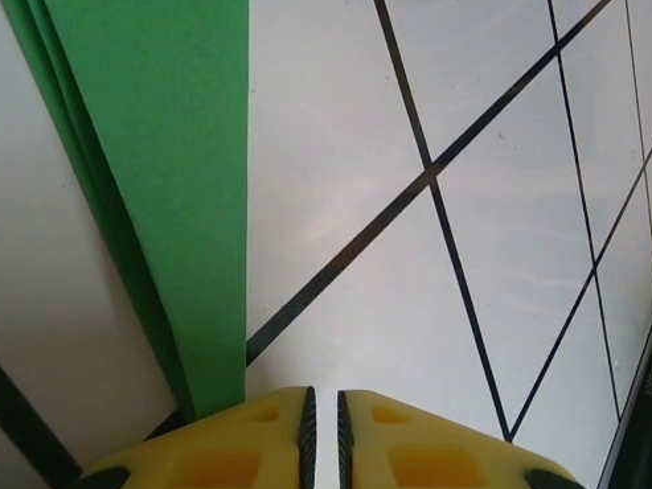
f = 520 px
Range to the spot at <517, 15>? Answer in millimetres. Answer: approx. 165 millimetres
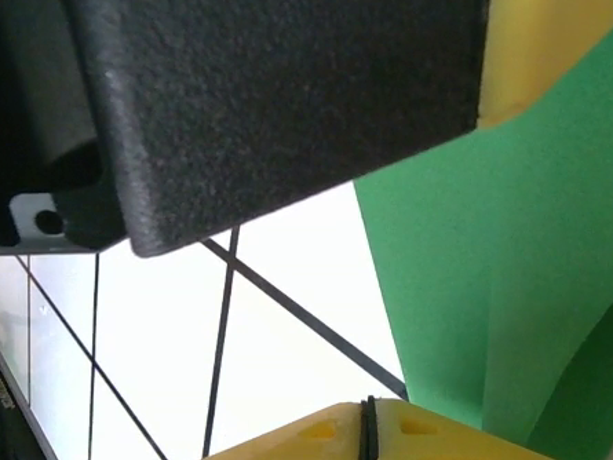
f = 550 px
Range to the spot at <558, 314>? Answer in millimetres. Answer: approx. 84 millimetres
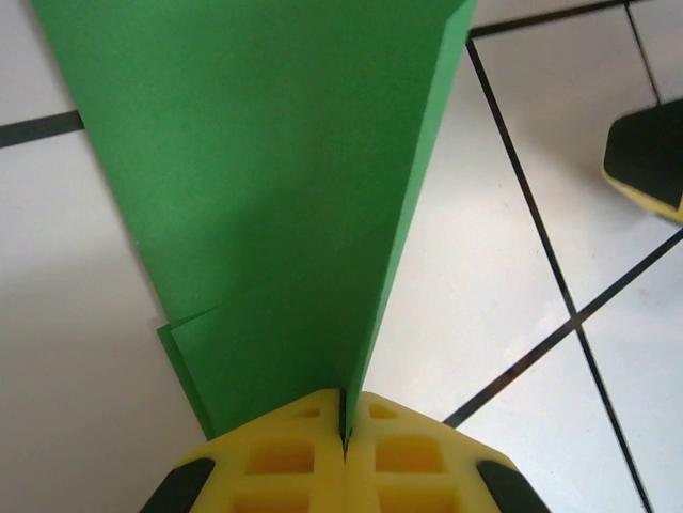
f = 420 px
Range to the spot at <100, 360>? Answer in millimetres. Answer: approx. 80 millimetres
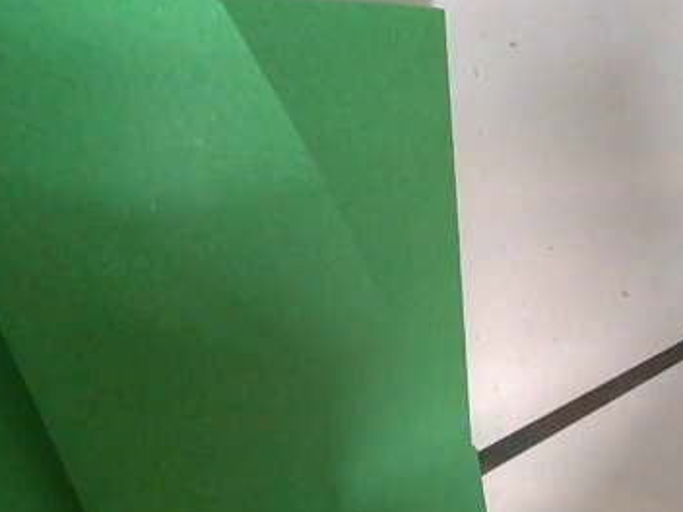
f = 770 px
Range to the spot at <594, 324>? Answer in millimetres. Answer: approx. 131 millimetres
